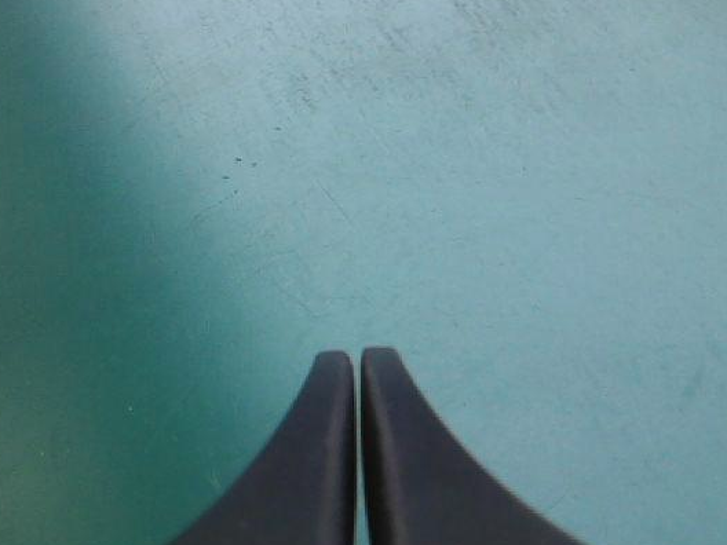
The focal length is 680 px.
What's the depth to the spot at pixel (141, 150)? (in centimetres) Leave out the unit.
38.2
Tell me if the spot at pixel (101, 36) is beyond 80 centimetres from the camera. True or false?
False
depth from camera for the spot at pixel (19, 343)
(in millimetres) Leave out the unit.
319
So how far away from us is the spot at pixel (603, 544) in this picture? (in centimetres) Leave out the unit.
24.8
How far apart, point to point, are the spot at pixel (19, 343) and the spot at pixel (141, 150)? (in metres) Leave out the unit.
0.125
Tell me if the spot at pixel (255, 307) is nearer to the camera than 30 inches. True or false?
True
